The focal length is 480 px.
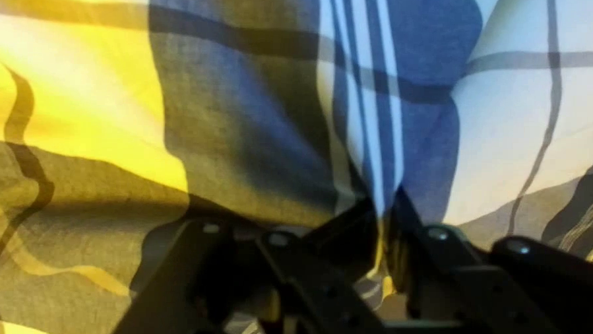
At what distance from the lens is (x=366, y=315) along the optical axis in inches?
3.54

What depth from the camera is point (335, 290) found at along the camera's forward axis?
0.098 m

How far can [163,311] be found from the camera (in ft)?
0.309

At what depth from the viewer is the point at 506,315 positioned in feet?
0.297

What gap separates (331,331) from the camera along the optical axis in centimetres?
8.5

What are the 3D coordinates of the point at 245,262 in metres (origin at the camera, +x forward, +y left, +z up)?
(0.123, 0.013, -0.024)

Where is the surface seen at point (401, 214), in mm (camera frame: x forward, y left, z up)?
(144, -31, -14)

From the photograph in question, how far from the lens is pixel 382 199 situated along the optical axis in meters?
0.156

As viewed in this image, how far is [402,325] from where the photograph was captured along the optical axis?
0.091 metres

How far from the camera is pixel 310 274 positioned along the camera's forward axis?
0.344 feet

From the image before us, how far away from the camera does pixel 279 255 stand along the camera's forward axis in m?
0.117

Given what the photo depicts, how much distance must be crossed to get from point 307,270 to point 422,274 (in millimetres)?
33

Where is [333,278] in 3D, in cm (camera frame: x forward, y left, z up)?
(10.3, -0.8, -2.4)
